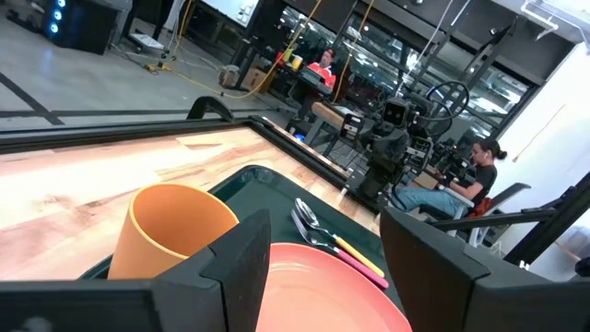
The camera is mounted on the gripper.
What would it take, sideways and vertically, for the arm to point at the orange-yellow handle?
2.5in to the right and 9.5in down

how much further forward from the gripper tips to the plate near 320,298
7.3in

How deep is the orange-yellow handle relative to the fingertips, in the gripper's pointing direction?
13.6in

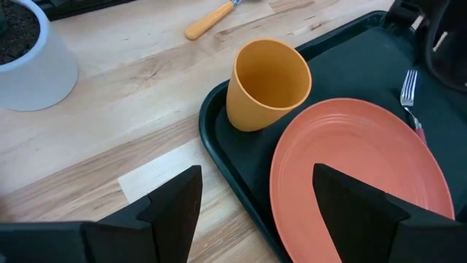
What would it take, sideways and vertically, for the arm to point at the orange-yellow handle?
2.7in to the left and 3.2in up

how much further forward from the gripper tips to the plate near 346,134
8.7in

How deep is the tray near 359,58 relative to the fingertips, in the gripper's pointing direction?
13.4in

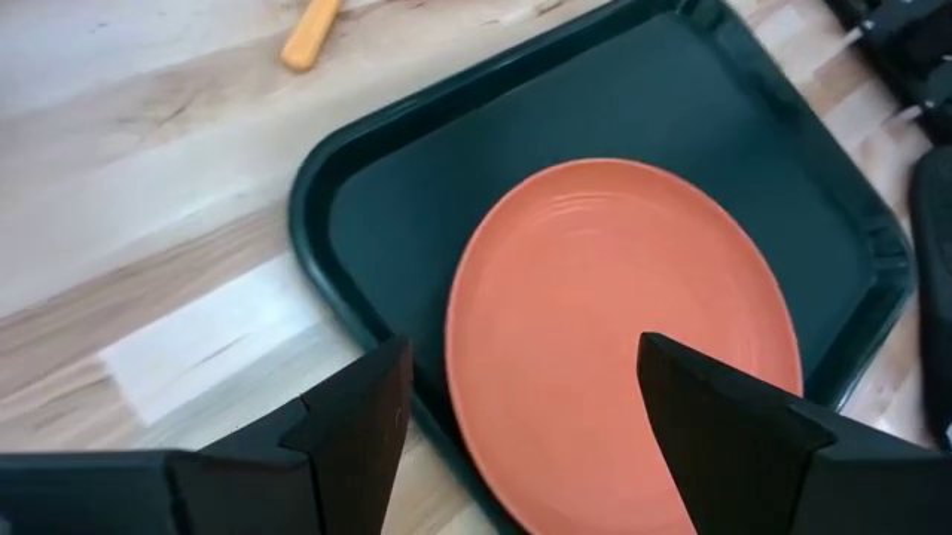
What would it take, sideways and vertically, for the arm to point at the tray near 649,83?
5.3in to the right and 2.7in up

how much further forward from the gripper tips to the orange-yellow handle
9.4in

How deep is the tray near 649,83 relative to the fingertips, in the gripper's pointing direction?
13.9in

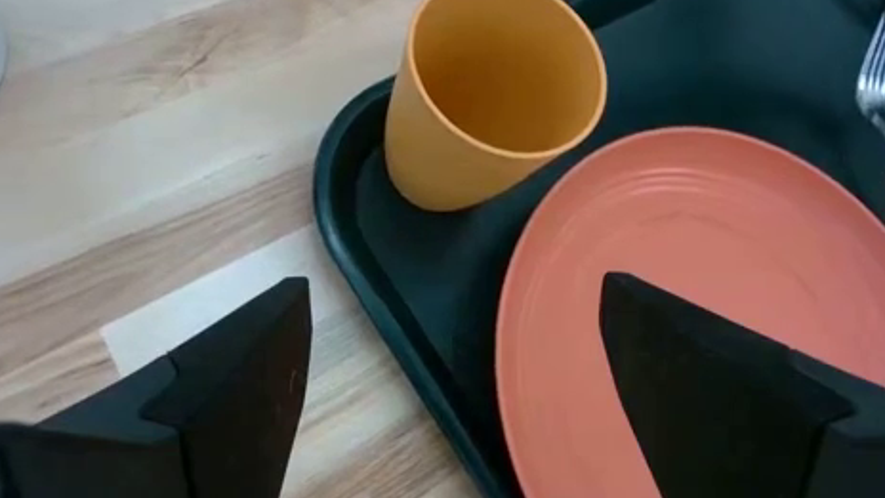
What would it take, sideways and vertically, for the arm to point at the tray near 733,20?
8.6in to the right and 1.0in up

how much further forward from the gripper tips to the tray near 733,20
13.5in

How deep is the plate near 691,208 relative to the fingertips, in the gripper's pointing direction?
8.6in

